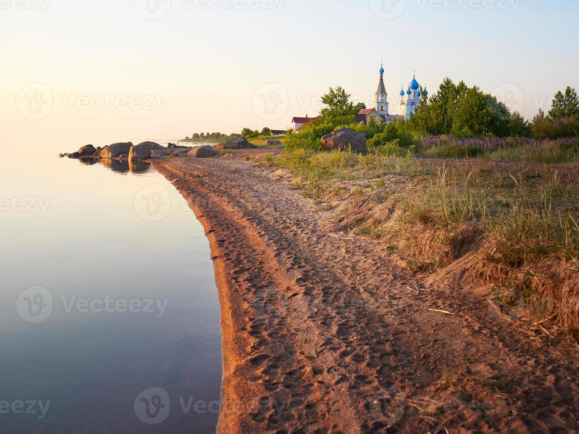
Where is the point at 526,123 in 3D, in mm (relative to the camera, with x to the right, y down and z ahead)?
(15373, -6086, 28597)

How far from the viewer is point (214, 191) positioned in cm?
1630

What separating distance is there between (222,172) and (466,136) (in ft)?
43.4

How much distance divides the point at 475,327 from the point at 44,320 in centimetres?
533

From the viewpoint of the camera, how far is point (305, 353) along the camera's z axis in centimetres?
439

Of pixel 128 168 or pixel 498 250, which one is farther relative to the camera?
pixel 128 168

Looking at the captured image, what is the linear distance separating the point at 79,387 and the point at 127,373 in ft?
1.47

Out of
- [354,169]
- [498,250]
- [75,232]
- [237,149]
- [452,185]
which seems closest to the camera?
[498,250]

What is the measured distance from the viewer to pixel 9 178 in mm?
24220

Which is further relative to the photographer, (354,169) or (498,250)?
(354,169)

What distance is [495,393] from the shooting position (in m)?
3.29

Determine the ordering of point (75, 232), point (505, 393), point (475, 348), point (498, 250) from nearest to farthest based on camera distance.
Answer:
point (505, 393) < point (475, 348) < point (498, 250) < point (75, 232)

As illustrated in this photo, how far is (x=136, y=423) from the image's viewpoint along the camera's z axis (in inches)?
149

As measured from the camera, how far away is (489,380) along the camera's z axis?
345 centimetres

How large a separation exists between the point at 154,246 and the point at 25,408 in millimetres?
5888

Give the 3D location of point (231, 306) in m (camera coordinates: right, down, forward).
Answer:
(-0.76, 1.17, 5.86)

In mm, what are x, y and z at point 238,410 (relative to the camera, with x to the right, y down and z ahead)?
(-416, 1599, 3696)

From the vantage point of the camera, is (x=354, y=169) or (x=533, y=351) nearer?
(x=533, y=351)

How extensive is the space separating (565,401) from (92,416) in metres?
3.79

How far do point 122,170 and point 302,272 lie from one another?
26.5m

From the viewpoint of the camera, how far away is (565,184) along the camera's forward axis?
7877 millimetres

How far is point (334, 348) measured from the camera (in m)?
4.38

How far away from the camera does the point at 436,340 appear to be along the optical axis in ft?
14.1
